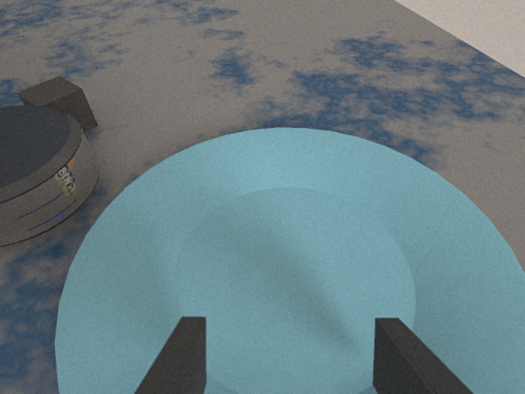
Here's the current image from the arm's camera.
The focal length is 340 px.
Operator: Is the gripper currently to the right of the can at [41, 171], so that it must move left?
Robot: Yes
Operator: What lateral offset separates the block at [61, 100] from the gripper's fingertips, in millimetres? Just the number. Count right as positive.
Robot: -138
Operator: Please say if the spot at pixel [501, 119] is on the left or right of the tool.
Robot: right
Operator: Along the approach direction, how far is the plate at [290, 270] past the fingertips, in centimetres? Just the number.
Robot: 4.3
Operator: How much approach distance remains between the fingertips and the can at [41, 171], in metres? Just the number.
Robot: 0.053
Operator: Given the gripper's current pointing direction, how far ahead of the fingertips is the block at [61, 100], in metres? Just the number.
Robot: 0.113
